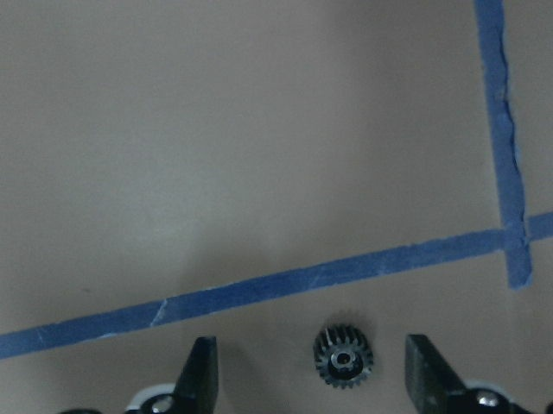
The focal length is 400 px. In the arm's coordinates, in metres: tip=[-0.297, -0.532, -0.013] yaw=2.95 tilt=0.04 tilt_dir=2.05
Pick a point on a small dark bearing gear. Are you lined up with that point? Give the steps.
Small dark bearing gear: pixel (343, 357)
Going straight down, the gripper lands at: (309, 352)
Error right in the picture ~ 0.014 m
Error up in the picture ~ -0.001 m
Picture right, in the arm's axes = (cos(yaw), sin(yaw)) = (cos(2.95), sin(2.95)) = (-0.982, 0.190)
Picture up, in the arm's axes = (-sin(yaw), cos(yaw)) = (-0.190, -0.982)
Move = error right * picture right + error up * picture up = 0.014 * (-0.982, 0.190) + (-0.001) * (-0.190, -0.982) = (-0.014, 0.004) m
New position = tip + move = (-0.297, -0.532) + (-0.014, 0.004) = (-0.311, -0.528) m
Length of the move = sqrt((-0.014)**2 + 0.004**2) = 0.015 m
Lined up (within 0.02 m)? 0.015 < 0.02, so yes
